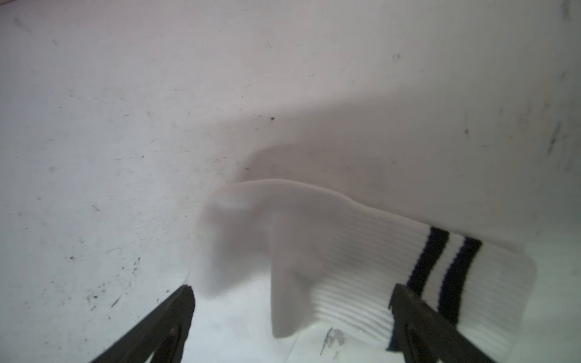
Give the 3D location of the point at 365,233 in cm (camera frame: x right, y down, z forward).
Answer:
(4.1, 2.8, 11.3)

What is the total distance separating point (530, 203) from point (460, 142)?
46 mm

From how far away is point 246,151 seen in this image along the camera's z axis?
0.402 ft

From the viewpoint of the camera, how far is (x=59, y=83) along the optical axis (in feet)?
0.443

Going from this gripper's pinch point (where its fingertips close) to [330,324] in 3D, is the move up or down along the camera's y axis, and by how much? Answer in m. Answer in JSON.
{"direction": "down", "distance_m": 0.029}

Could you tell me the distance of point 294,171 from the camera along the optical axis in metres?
0.120

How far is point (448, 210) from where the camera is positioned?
0.111 meters

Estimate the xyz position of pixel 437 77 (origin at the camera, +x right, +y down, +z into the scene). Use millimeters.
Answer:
(78, -51, 109)

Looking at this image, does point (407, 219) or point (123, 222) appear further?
point (123, 222)

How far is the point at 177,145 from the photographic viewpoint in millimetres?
128

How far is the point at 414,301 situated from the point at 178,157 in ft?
0.460

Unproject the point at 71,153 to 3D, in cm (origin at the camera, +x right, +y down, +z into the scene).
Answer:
(-14.8, -1.6, 13.6)

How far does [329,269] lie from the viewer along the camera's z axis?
11.6 centimetres

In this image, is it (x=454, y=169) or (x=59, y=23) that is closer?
(x=454, y=169)

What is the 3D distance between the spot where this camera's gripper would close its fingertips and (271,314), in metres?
0.036

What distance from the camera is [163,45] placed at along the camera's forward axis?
0.126 metres

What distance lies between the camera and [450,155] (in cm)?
10.9

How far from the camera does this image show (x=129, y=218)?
13.4cm

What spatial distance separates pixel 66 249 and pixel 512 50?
0.291m

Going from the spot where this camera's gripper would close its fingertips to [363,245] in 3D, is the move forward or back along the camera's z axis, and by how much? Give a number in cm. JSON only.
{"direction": "forward", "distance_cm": 1.8}

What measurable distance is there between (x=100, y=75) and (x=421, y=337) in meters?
0.214

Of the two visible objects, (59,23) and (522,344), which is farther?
(59,23)

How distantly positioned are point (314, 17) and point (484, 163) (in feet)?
0.388

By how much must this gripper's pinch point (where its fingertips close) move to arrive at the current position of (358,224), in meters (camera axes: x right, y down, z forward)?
(0.037, -0.027, 0.018)

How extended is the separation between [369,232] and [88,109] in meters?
0.191
